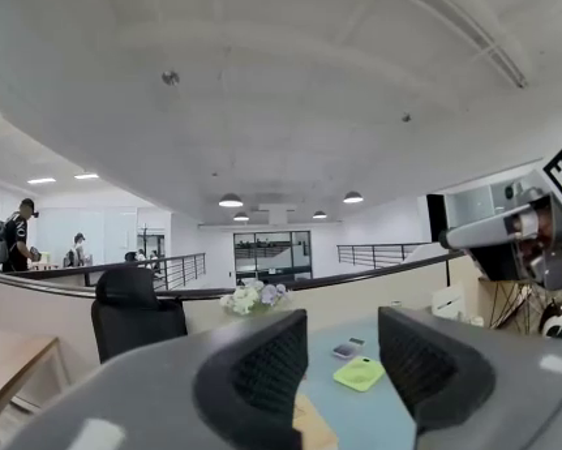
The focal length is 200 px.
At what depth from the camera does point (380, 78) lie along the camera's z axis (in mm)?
2211

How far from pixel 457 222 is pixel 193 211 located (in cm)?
786.0

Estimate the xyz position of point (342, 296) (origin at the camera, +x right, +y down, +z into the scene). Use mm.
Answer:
(326, 408, 1026)

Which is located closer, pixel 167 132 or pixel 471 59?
pixel 471 59

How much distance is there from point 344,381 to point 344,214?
23.414 ft

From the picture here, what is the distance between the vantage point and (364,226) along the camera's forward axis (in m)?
6.29

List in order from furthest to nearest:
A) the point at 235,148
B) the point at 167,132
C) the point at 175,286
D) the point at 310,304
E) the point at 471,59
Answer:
1. the point at 175,286
2. the point at 235,148
3. the point at 167,132
4. the point at 471,59
5. the point at 310,304

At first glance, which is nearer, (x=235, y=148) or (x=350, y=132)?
(x=350, y=132)

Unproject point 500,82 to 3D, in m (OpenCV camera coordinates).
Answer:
(3.368, -2.381, 1.404)

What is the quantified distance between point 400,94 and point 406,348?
3.71 meters

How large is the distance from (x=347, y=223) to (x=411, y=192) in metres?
3.67

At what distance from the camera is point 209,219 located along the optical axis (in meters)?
7.49

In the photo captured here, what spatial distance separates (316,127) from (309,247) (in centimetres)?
506.2

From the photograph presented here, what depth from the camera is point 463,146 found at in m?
2.36

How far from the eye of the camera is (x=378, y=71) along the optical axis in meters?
2.07

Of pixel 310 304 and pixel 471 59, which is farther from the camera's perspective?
pixel 471 59

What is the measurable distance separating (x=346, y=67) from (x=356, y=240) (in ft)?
18.97

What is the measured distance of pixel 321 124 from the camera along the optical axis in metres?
3.42

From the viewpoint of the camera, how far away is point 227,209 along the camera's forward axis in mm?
7341

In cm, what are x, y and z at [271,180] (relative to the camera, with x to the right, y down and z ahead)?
(-30.1, -133.5, 594.9)

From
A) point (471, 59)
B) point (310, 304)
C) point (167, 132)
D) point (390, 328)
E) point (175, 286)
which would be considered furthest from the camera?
point (175, 286)

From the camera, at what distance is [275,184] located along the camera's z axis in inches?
245.10

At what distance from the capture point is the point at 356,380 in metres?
0.49
